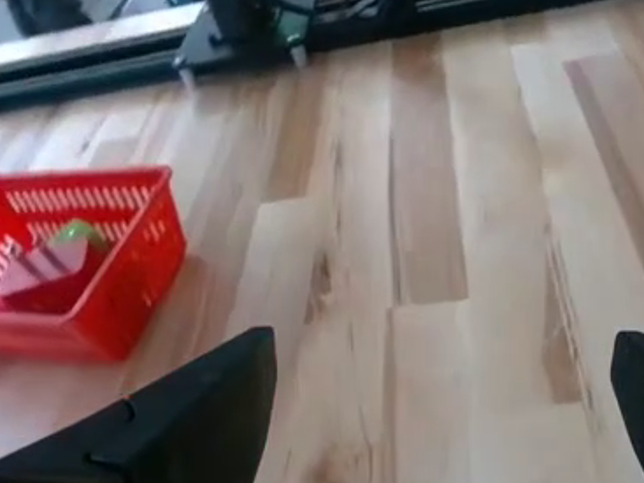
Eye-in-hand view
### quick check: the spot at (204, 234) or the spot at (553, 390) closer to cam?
the spot at (553, 390)

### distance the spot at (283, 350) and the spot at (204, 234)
12.1 centimetres

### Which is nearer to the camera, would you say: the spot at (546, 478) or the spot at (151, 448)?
the spot at (151, 448)

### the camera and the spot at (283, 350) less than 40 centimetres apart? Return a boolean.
true

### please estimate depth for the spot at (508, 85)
41.1 centimetres

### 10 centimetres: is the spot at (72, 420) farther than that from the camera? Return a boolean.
true

